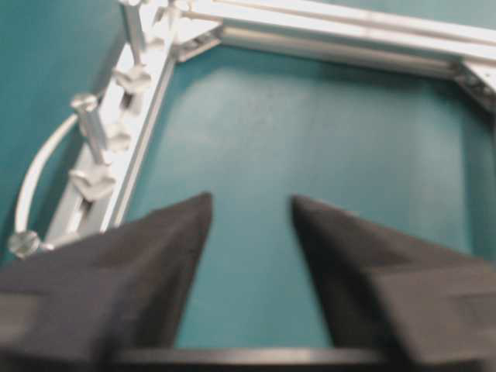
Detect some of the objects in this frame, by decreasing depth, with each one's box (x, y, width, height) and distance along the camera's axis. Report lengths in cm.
silver aluminum frame: [45, 0, 451, 246], 36.4 cm
white cable: [15, 114, 63, 119], 30.8 cm
silver metal post: [119, 0, 27, 65], 30.6 cm
silver metal post: [71, 94, 37, 70], 25.2 cm

